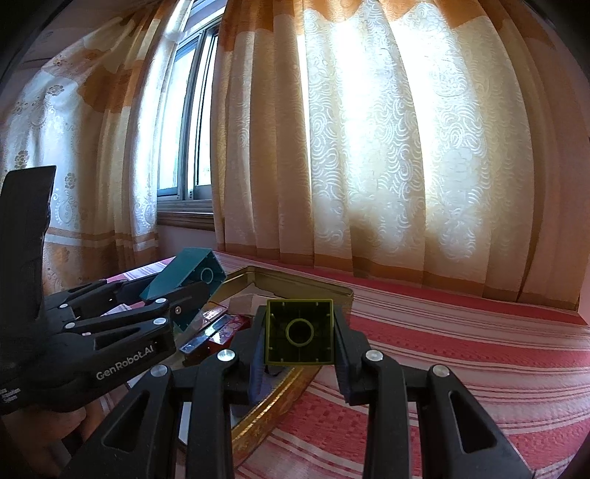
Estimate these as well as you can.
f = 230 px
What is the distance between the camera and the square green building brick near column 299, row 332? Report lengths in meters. Roughly 0.101 meters from the viewpoint.
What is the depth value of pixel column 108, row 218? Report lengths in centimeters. That's 85.7 centimeters.
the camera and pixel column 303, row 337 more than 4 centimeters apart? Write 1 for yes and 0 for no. 1
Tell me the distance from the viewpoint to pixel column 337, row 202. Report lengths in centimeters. That's 46.2 centimeters.
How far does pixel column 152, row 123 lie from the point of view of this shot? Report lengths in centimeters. Approximately 71.8 centimeters.
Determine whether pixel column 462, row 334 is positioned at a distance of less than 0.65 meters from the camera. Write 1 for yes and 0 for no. 1
